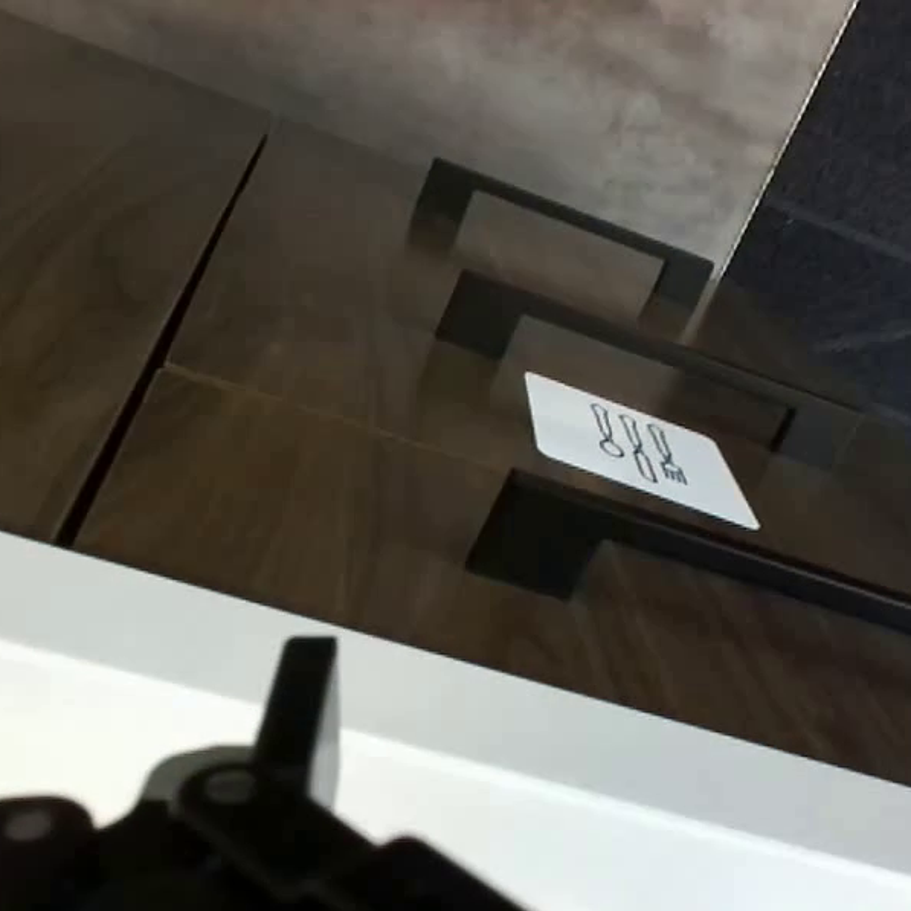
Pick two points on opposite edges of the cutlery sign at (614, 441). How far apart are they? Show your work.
True span: about 10.2 cm
Edges: (530, 411), (739, 487)
Span in the image = sqrt((739 - 530)^2 + (487 - 411)^2) = 222 px
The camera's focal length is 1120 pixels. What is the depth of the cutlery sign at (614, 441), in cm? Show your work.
Depth = focal length * true span / span in the image = 1120 * 10.2 / 222 = 51.5 cm
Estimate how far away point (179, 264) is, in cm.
51.4
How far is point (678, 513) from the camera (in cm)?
45.5
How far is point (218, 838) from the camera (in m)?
0.107
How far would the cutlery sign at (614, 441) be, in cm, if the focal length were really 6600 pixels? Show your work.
Depth = focal length * true span / span in the image = 6600 * 10.2 / 222 = 303.2 cm
